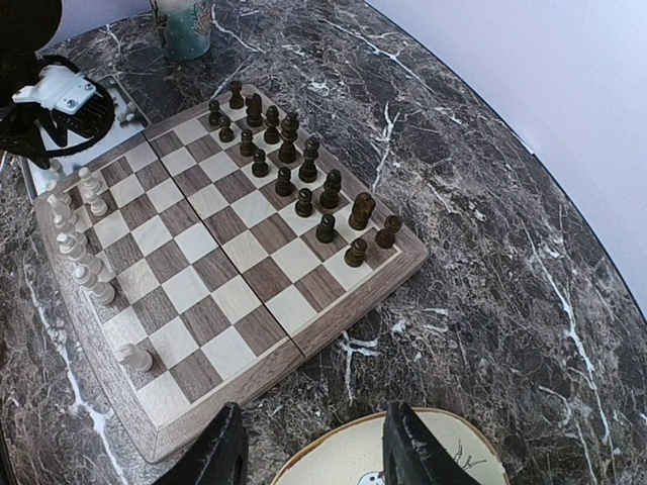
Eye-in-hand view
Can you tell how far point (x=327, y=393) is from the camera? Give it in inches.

10.0 inches

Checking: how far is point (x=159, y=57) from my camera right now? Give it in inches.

17.7 inches

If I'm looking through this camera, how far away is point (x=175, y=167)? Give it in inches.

12.3 inches

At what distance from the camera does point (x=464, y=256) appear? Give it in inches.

12.9 inches

